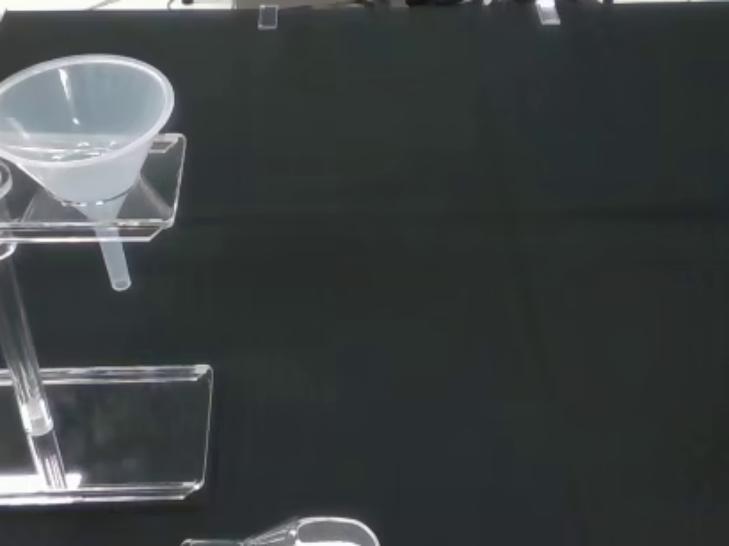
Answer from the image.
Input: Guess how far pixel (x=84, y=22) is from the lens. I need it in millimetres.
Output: around 1020 millimetres
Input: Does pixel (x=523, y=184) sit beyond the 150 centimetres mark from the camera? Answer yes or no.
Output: no
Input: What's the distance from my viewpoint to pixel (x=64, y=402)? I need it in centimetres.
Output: around 65.7 centimetres
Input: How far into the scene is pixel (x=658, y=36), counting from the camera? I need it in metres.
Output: around 1.022 metres
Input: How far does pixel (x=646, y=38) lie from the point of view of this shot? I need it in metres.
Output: around 1.018 metres
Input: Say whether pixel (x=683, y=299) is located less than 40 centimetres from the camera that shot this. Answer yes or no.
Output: no
